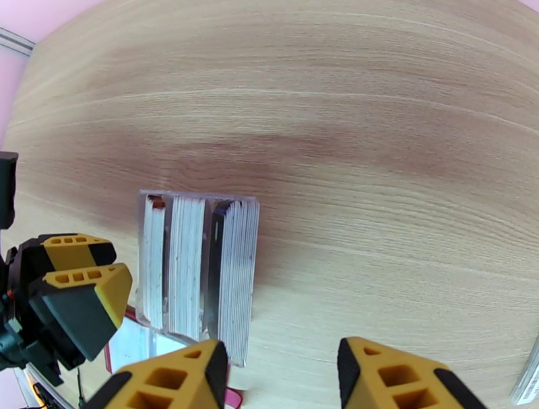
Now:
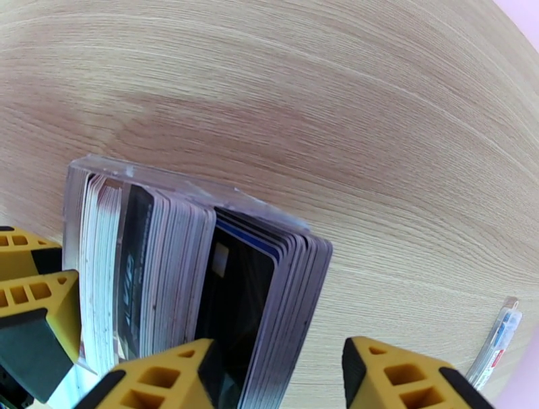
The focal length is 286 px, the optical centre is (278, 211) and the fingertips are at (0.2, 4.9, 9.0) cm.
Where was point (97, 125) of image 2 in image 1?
[168, 167]
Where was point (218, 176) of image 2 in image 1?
[250, 191]
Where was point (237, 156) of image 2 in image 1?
[260, 175]
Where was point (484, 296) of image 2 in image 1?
[525, 277]
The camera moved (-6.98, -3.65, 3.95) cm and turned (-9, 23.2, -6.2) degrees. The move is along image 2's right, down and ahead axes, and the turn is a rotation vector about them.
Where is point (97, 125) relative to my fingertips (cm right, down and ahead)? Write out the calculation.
Same point in image 1: (168, 167)
Lens distortion: too large to triangulate
Depth by eye ≈ 13.0 cm
Right of the camera ≈ -10.3 cm
Down from the camera ≈ -4.9 cm
From the fingertips = (right, down, depth) − fingertips = (-10.3, -4.9, 13.0) − (0.2, 4.9, 9.0) = (-10.5, -9.8, 4.0) cm
Would the fingertips close on that exact spot? no
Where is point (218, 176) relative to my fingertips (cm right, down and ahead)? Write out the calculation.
Same point in image 1: (250, 191)
Lens distortion: small
Without the rotation = (250, 191) rotated by (9, -23.2, 6.2) degrees = (124, 128)
Shift in x = 124 − 218 = -94 px
Pixels from centre = 124 − 278 = -154 px
Depth = (focal length × move right − pixels from centre × move ahead) / shift = (286 × (-6.98) − (-154) × 3.95) / (-94) = (-1996.28 − (-608.3)) / (-94) = -1387.98 / (-94) = 14.8 cm
Right of the camera = (x − centre x) × depth / focal length = (218 − 278) × 14.8 / 286 = -3.1 cm
Down from the camera = (y − centre y) × depth / focal length = (176 − 211) × 14.8 / 286 = -1.8 cm
From the fingertips = (right, down, depth) − fingertips = (-3.1, -1.8, 14.8) − (0.2, 4.9, 9.0) = (-3.3, -6.7, 5.8) cm
Would the fingertips close on that exact spot? no
